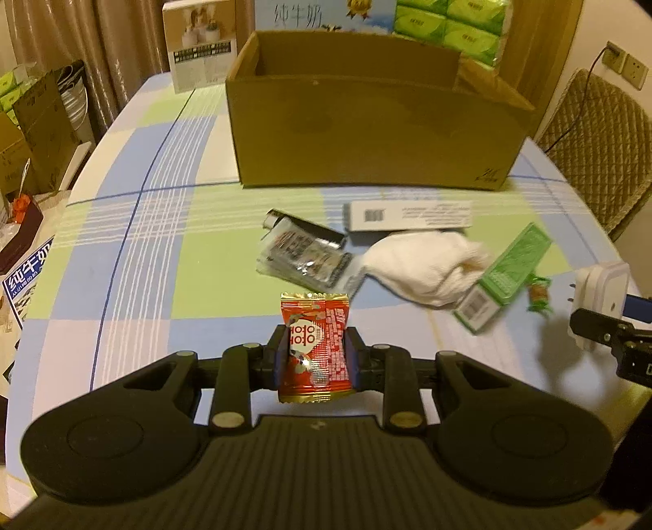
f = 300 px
What's the distance to the small green candy at pixel column 538, row 294 from the camera position?
A. 136 mm B. 76 mm C. 246 mm D. 42 mm
C
Report the point-to-point distance between the checked tablecloth at pixel column 135, row 245 and the white cloth at pixel column 424, row 265.
A. 186 mm B. 613 mm C. 277 mm D. 412 mm
C
I want to know how far the white cloth at pixel column 424, row 265 is from the camera.
A. 725 mm B. 1304 mm C. 224 mm D. 403 mm
C
For this image, is the red candy packet at pixel column 314, row 351 less than 300 mm away from the camera?
A. Yes B. No
A
Estimate how far from the lens the open cardboard box at pixel column 367, row 135 is.
A. 94 mm B. 196 mm C. 136 mm D. 282 mm
D
Q: distance between the point at column 490, row 142 and the small green candy at pixel column 538, row 294?
A. 326 mm B. 606 mm C. 175 mm
C
What's the z-distance of the point at column 127, row 214 from the camera?
A. 424 mm B. 599 mm C. 846 mm D. 300 mm
D
